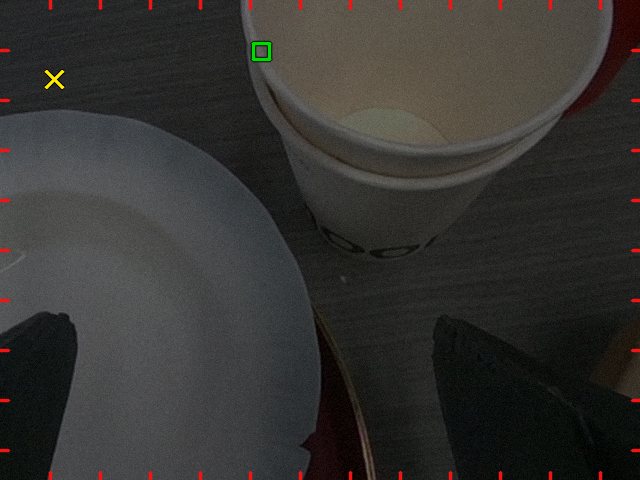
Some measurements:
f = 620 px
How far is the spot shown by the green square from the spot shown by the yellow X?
0.190 meters.
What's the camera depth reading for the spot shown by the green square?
0.148 meters.
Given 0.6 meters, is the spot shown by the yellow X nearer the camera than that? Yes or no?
Yes.
